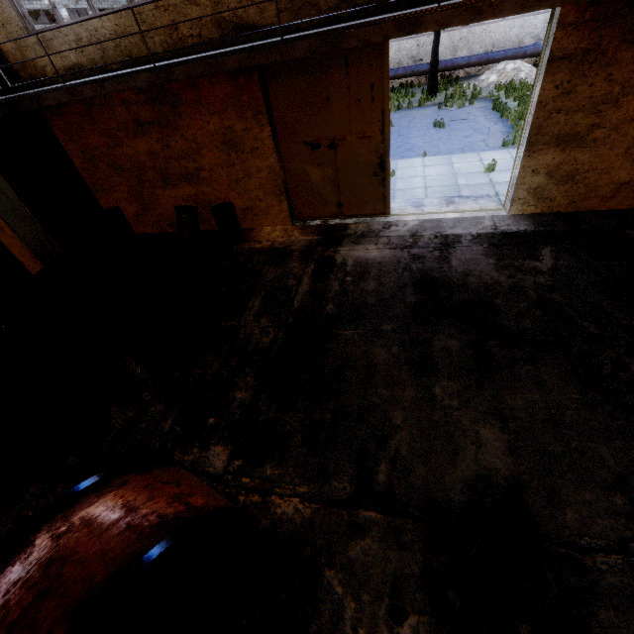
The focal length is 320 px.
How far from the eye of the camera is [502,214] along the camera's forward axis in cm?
782

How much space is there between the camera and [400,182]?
11203mm

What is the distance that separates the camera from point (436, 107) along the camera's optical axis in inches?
714

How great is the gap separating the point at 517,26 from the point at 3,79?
28.5 meters

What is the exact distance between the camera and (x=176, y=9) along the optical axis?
636cm

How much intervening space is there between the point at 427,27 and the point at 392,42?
25325 millimetres

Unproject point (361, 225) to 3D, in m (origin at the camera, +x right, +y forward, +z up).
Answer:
(1.19, 8.55, 2.47)

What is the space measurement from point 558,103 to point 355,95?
4.00 meters

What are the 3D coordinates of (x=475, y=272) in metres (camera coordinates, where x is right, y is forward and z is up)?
(3.18, 6.37, 0.89)

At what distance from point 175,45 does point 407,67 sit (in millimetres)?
21659

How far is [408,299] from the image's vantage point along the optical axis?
20.0 feet

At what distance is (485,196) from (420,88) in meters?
18.8

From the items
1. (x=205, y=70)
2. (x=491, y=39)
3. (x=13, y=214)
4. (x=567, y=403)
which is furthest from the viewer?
(x=491, y=39)

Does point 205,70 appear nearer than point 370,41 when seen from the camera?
No

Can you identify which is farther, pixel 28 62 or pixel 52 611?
pixel 28 62

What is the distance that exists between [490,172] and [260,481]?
1158cm

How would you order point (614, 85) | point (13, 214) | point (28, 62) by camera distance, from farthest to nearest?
point (28, 62)
point (614, 85)
point (13, 214)

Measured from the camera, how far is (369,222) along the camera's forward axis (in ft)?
28.2

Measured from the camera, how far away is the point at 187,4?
6.27m

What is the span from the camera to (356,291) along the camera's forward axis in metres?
6.54

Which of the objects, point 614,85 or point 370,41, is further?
point 614,85

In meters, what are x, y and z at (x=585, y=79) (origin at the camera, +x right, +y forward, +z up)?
(4.96, 5.85, 4.38)

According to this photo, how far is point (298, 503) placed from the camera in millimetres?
3793
